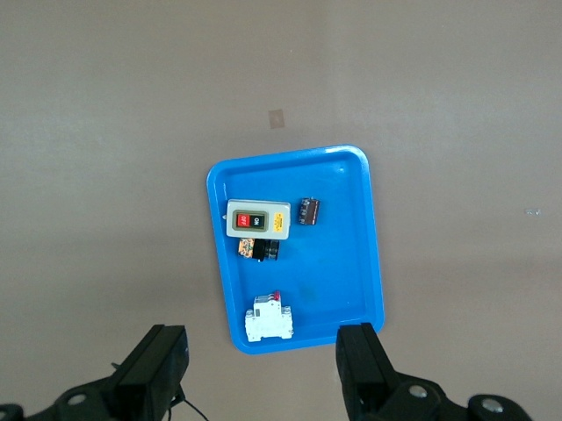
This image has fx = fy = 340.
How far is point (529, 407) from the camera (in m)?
0.64
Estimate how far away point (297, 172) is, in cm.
57.0
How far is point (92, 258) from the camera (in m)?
0.58
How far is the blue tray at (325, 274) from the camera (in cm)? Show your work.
Actual size ≈ 32.5 cm
Edges: (284, 153), (309, 345)
Size in pixels = sqrt((309 - 284)^2 + (345 - 153)^2) = 194 px
Depth = focal length * actual size / size in pixels = 340 * 32.5 / 194 = 57.0 cm
